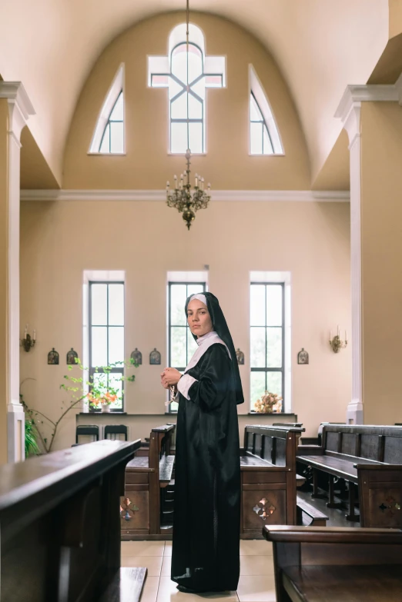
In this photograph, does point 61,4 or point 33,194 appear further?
point 33,194

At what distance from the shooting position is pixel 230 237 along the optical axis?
40.0 ft

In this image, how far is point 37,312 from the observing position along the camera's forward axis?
1200 centimetres

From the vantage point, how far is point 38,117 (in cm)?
1016

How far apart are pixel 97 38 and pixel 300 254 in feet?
17.6

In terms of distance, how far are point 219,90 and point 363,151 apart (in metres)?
4.80

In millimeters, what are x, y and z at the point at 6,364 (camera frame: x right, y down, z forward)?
(-2326, 755, 7953)

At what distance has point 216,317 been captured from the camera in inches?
177

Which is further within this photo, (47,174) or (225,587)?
(47,174)

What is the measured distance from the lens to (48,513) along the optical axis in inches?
69.6

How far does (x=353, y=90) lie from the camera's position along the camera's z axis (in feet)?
27.8

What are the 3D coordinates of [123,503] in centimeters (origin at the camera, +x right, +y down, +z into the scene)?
(-70, 183, 597)

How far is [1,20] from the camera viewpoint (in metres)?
7.88

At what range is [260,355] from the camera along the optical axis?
1267cm

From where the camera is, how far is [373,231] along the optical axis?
8.40m

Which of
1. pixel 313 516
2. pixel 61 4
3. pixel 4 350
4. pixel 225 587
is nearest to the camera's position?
pixel 225 587

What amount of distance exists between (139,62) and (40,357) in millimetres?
5801

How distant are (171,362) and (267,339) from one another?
1882 millimetres

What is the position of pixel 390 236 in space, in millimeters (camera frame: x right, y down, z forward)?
(2386, -816, 8391)

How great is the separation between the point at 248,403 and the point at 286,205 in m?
3.71

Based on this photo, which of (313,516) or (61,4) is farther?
(61,4)

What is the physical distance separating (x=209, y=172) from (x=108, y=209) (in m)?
1.99

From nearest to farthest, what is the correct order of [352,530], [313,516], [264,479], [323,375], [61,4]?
[352,530]
[313,516]
[264,479]
[61,4]
[323,375]
